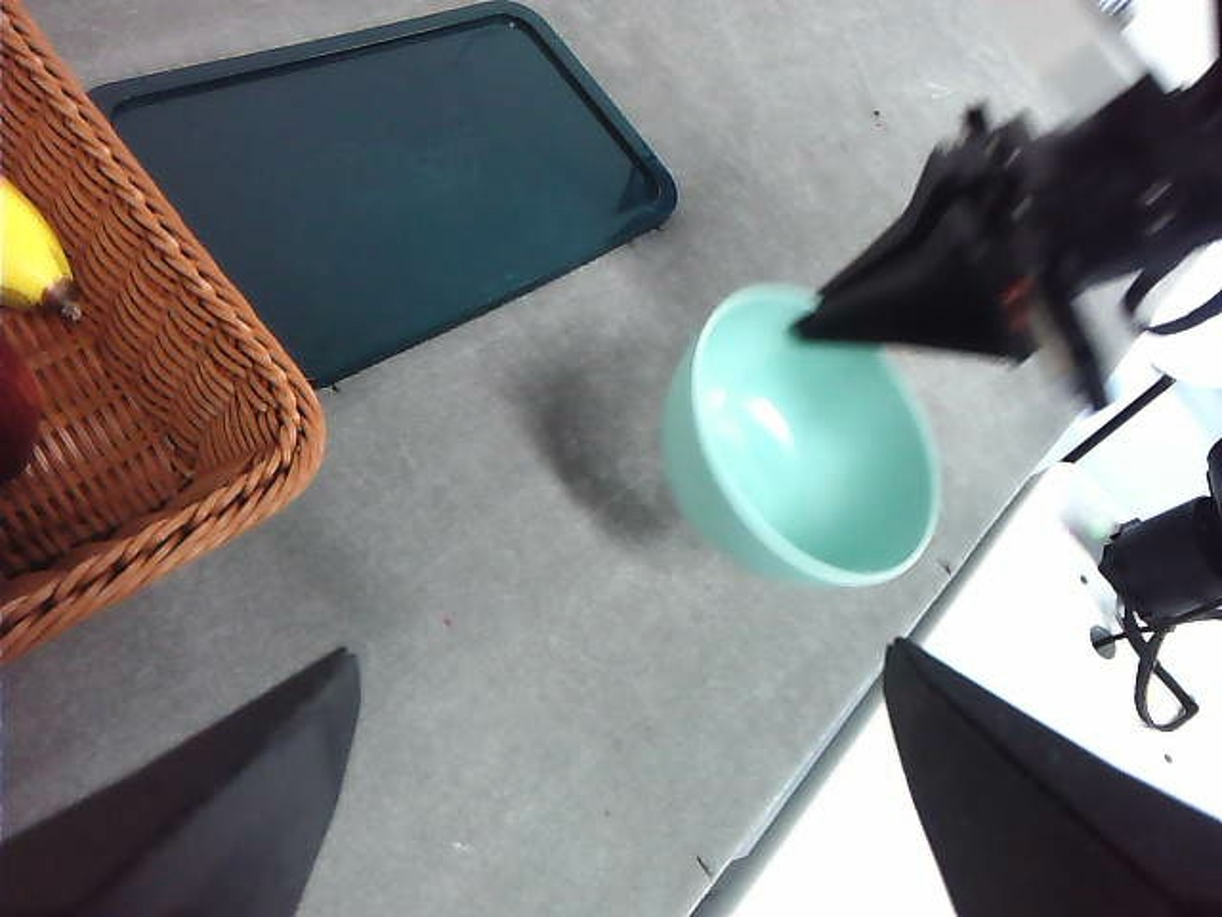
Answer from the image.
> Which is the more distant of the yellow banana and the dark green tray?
The dark green tray
